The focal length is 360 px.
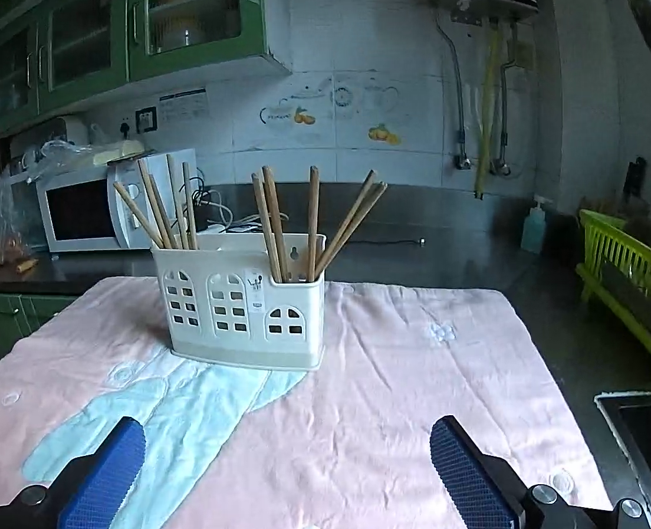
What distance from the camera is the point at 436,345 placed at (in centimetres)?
45.2

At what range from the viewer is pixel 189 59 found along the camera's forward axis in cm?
73.4

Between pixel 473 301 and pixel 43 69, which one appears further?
pixel 43 69

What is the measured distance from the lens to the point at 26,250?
3.059ft

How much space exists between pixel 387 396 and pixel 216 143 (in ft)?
3.348

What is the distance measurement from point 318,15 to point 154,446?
3.838 ft

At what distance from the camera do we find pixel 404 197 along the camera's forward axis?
1108 millimetres

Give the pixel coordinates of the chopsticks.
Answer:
(160,210)

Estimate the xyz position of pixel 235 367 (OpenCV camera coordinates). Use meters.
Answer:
(-0.105, 0.120, 0.406)

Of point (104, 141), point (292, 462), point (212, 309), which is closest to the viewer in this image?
point (292, 462)

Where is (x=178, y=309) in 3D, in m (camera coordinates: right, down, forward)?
(-0.174, 0.051, 0.402)

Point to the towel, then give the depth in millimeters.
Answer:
[345,449], 292 millimeters

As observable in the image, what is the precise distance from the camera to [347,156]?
110.1cm

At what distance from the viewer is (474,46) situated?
0.917 meters

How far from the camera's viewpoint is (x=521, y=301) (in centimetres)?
62.5

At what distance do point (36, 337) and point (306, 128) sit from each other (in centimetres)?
92.7

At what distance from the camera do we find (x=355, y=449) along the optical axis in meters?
0.293

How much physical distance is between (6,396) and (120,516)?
0.273 meters

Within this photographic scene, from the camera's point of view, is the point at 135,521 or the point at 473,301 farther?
the point at 473,301
